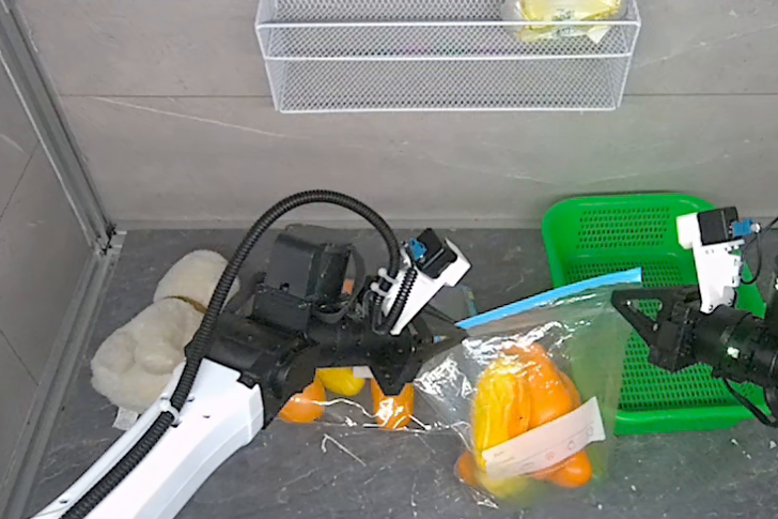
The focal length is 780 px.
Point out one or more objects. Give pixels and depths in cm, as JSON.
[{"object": "yellow packet in wire basket", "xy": [546, 15], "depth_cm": 86.4}]
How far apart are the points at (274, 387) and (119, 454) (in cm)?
12.0
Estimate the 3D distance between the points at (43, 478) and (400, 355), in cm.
56.3
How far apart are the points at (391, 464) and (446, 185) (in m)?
0.44
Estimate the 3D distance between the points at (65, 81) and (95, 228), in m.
0.26
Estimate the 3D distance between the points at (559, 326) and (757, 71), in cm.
53.3
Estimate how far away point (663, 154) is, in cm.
115.5
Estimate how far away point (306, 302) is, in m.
0.61
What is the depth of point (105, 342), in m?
0.96
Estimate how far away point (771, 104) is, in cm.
110.5
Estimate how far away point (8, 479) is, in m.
1.02
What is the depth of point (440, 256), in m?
0.66
